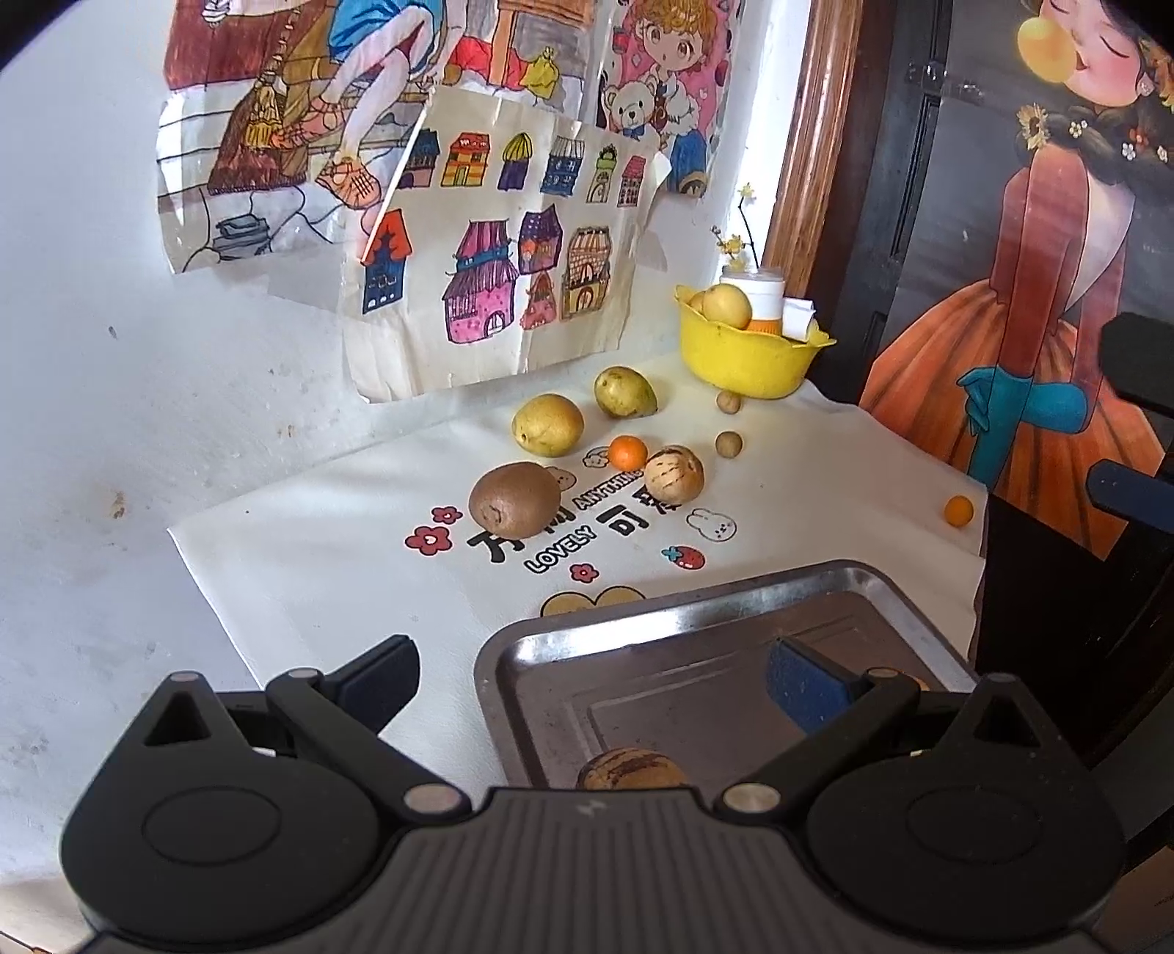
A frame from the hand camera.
| greater camera distance (the yellow bowl seen at (745, 357), the cloth seen at (309, 558)) | the yellow bowl |
| closest between the tray seen at (683, 624) and the striped melon seen at (673, 475) | the tray |
| the tangerine seen at (628, 452) observed depth | 464 millimetres |
| the kumquat seen at (958, 511)/the kiwi seen at (514, 497) farther from lens | the kumquat |
